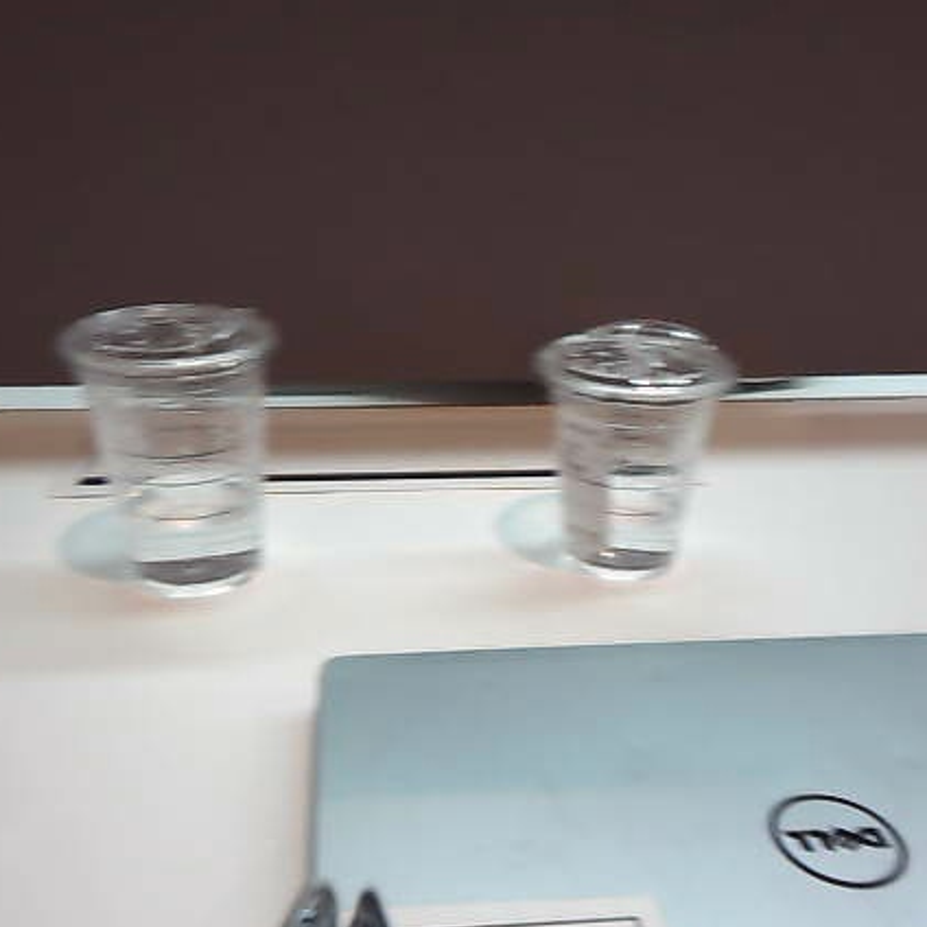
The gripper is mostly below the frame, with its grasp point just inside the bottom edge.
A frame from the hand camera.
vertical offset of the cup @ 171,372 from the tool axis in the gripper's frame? 7.0 cm down
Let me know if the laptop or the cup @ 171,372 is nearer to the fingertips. the laptop
